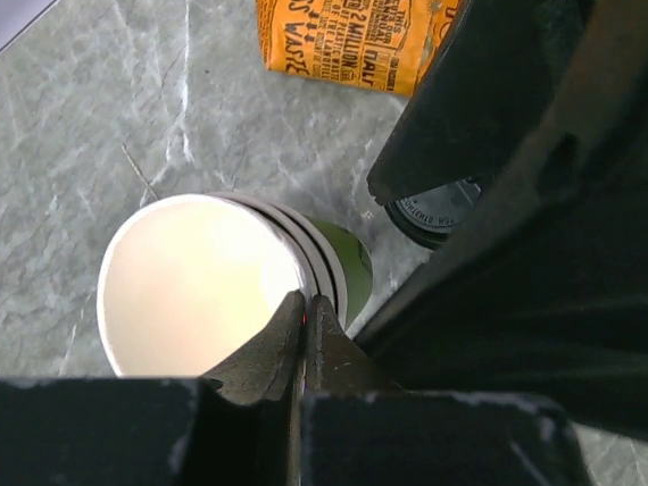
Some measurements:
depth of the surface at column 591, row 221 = 6.4cm
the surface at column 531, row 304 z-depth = 7.9cm
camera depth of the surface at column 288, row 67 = 29.9cm
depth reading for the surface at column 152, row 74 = 34.0cm
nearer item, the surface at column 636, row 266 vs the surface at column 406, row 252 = the surface at column 636, row 266
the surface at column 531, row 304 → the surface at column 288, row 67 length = 26.2cm
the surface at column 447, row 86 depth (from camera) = 14.4cm
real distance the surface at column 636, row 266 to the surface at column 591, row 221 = 1.2cm
